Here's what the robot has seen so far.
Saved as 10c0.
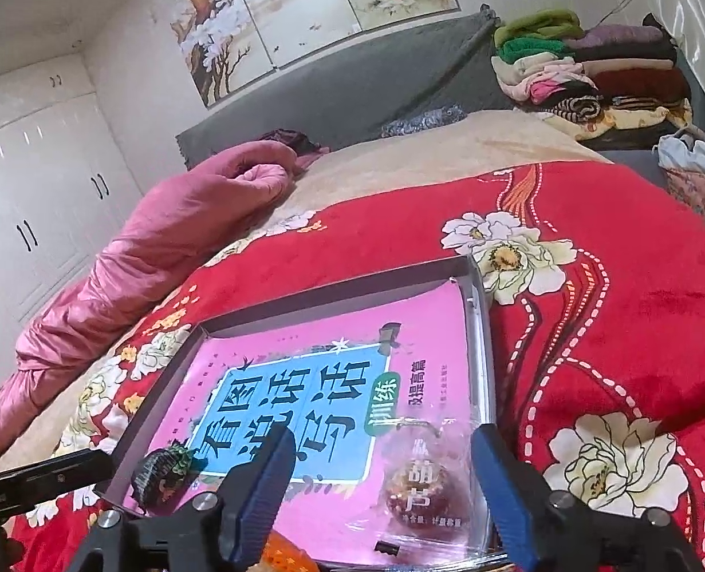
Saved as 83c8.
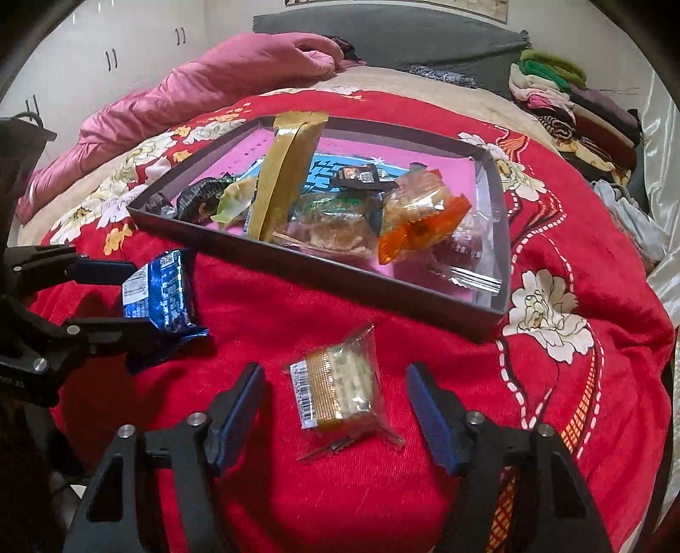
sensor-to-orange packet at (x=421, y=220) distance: 4 inches
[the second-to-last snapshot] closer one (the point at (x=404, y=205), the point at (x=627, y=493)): The point at (x=627, y=493)
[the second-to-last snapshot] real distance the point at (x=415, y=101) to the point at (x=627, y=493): 79 inches
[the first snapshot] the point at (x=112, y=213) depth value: 91 inches
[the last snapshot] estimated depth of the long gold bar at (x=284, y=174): 5 inches
